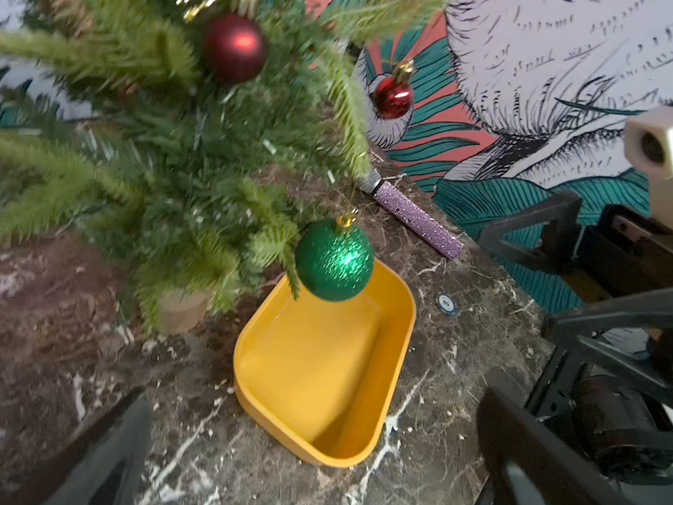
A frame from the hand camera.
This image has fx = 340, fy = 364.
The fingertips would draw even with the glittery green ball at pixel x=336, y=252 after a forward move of 12.5 cm.
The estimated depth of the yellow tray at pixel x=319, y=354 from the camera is 41.7 cm.
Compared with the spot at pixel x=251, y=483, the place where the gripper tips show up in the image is higher.
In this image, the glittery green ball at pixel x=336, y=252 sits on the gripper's right.
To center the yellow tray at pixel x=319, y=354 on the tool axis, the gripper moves 0.8 cm right and 24.4 cm down.
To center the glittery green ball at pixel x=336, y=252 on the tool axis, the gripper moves 1.5 cm right and 3.2 cm down.
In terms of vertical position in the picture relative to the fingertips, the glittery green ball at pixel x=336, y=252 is further up.
